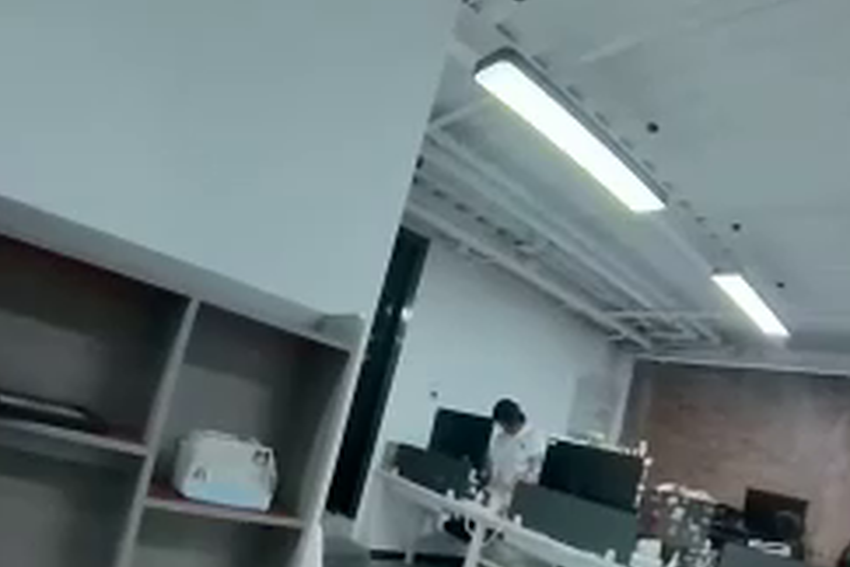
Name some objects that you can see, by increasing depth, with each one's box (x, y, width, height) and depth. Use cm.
1. black computer monitor: [539, 441, 105, 70]; 242.8 cm
2. black computer monitor: [742, 490, 66, 52]; 350.4 cm
3. black computer monitor: [427, 410, 66, 59]; 351.3 cm

